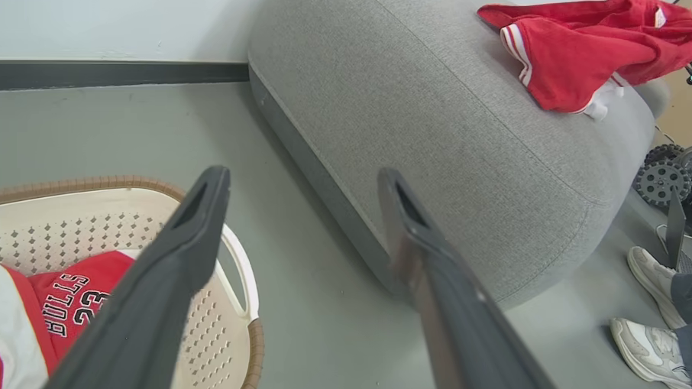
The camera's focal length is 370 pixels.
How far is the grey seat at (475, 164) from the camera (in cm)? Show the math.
True size ≈ 53.4 cm
Edge pixels: (259, 17), (595, 246)
Size in the image = √((595 − 259)² + (246 − 17)²) = 407 px
Depth = focal length × true size ÷ size in the image = 370 × 53.4 ÷ 407 = 48.5 cm
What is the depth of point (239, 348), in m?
0.321
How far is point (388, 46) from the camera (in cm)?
45.2
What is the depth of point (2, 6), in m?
0.427
